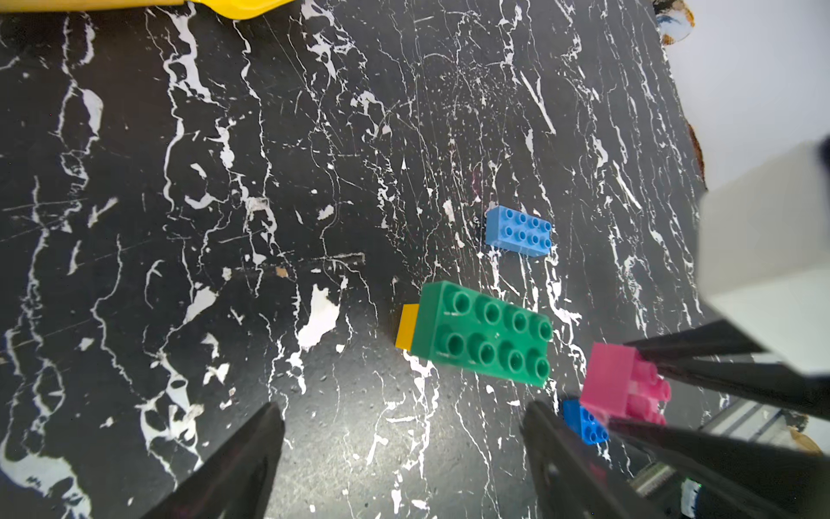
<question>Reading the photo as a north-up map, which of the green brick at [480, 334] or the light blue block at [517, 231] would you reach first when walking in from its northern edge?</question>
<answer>the light blue block</answer>
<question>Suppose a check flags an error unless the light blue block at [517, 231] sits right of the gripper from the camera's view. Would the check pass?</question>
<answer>yes</answer>
